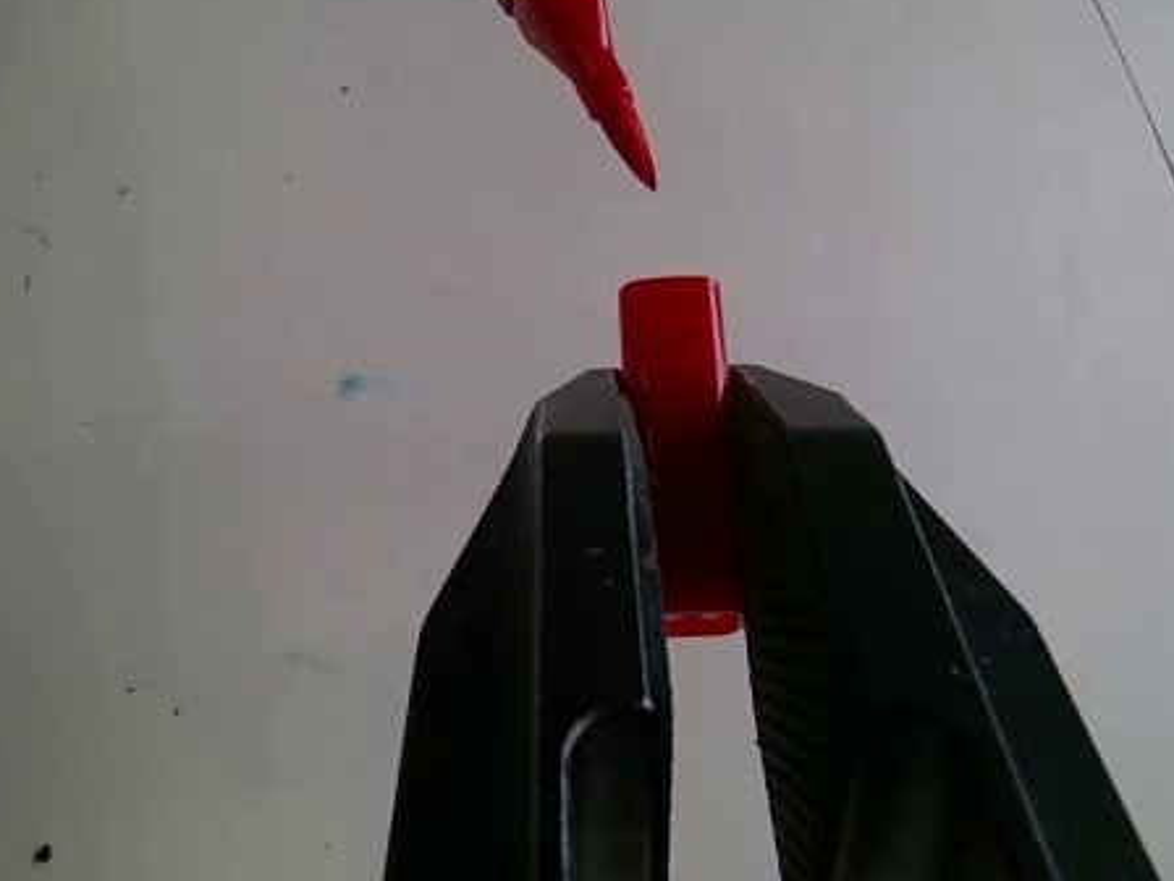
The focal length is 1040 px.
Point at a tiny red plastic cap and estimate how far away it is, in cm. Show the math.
Position in the image: (677, 371)
Edge pixels: (669, 277), (694, 633)
Size in pixels = √((694 - 669)² + (633 - 277)²) = 357 px
Physical size ≈ 3.3 cm
Distance from the camera = focal length · physical size / size in pixels = 1040 · 3.3 / 357 = 9.6 cm
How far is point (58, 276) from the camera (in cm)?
16.9
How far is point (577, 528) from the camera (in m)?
0.068
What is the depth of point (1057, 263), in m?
0.215
